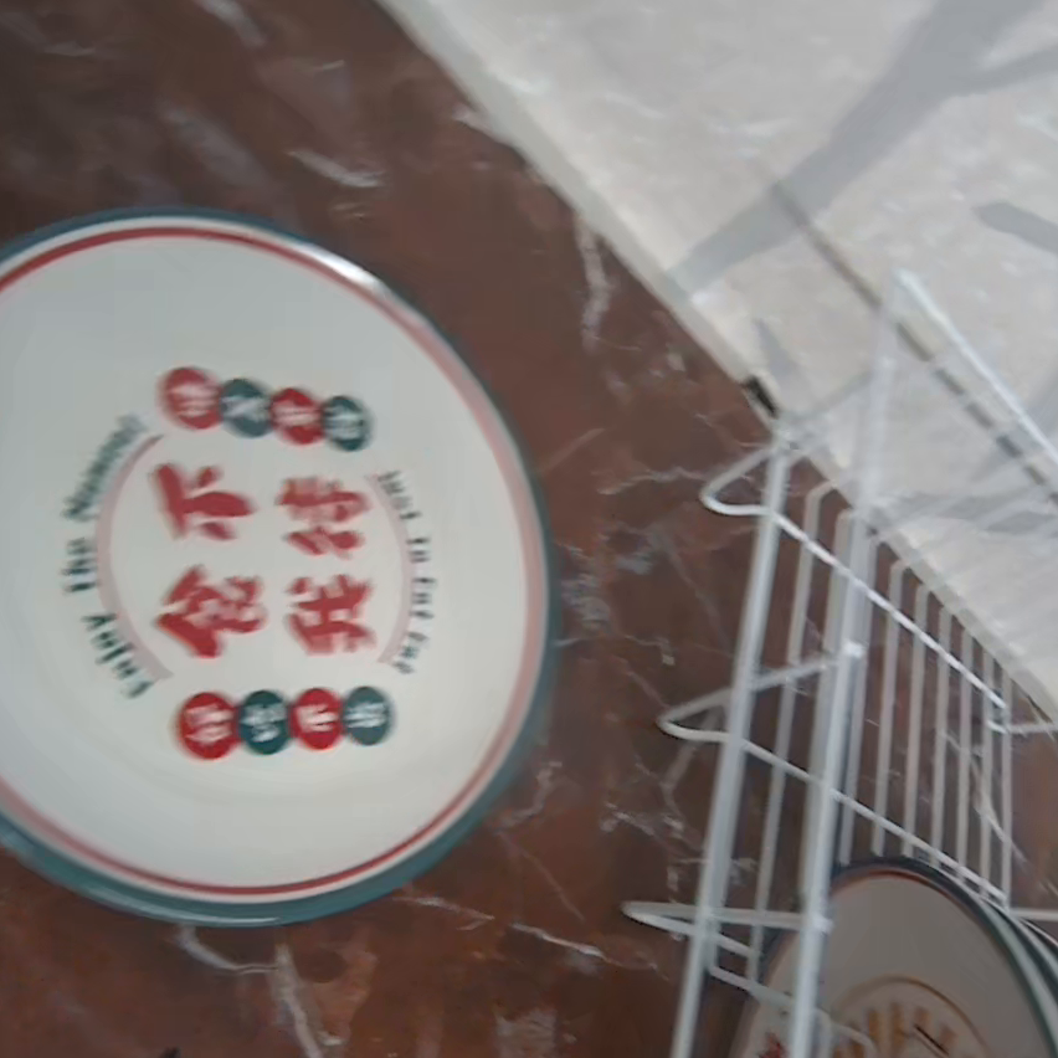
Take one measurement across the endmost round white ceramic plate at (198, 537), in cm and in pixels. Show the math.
True span ≈ 19.2 cm
Edges: (199, 214), (199, 920)
Span in the image = 920 − 214 = 706 px
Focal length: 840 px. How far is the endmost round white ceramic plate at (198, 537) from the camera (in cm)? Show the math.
Depth = focal length × true span / span in the image = 840 × 19.2 / 706 = 22.8 cm
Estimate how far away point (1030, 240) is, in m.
0.39
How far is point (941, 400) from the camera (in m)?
0.47
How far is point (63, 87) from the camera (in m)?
0.26
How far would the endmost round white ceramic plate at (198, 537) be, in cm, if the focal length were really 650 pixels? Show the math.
Depth = focal length × true span / span in the image = 650 × 19.2 / 706 = 17.7 cm
